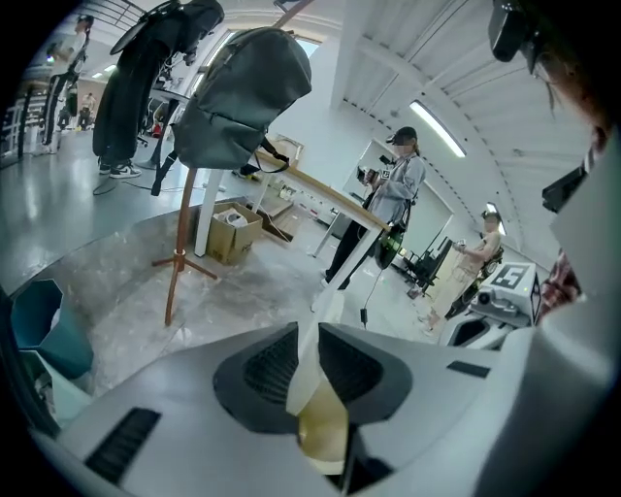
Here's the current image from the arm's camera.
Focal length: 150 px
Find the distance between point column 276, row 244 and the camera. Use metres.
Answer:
1.64 m.
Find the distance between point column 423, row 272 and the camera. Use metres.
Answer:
3.41 m.
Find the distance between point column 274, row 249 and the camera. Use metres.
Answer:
1.51 m.
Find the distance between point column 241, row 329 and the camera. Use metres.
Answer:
0.66 m.
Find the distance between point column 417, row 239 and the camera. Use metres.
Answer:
3.75 m.
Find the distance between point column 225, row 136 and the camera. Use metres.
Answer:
0.31 m.
